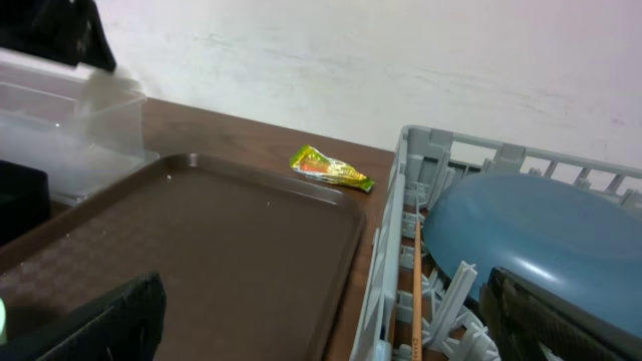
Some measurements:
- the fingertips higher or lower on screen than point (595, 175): Lower
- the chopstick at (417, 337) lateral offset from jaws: Right by 7.6 cm
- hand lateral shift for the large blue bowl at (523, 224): Right by 16.4 cm
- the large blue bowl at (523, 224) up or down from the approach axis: Down
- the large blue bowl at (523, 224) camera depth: 26.0 cm
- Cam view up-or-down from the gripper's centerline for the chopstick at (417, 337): Down
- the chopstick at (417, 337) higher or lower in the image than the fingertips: Lower
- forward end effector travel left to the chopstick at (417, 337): 10.3 cm
